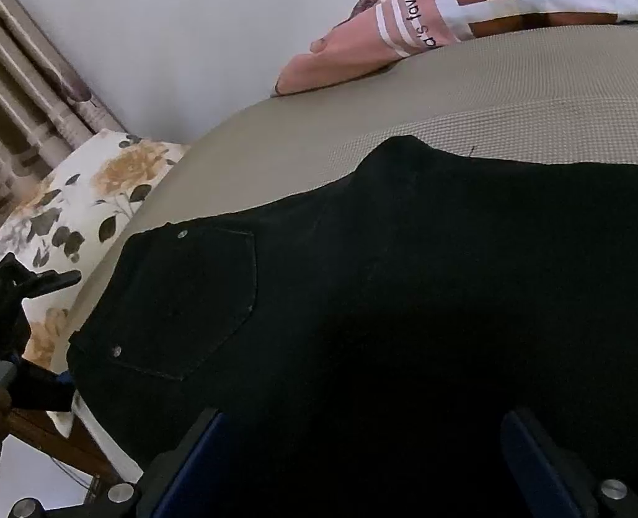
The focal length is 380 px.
[request] Pixel [496, 362] and pixel [142, 489]: which of them is farther from the lens?
A: pixel [142, 489] B: pixel [496, 362]
[reply] B: pixel [496, 362]
[request] Work out how far pixel [624, 354] is from pixel [213, 447].
A: 12.7 centimetres B: 21.8 centimetres
[reply] A: 12.7 centimetres
[request] Which lies at a shorter distance from the camera: pixel [252, 398] or pixel [213, 447]?
A: pixel [252, 398] B: pixel [213, 447]
[reply] B: pixel [213, 447]
[request] Which is closer to where the photo was taken from, pixel [624, 354] or pixel [558, 293]?
A: pixel [624, 354] B: pixel [558, 293]
[reply] A: pixel [624, 354]
[request] Depth to pixel [401, 294], please.
A: 15.8 centimetres B: 30.9 centimetres
[reply] A: 15.8 centimetres
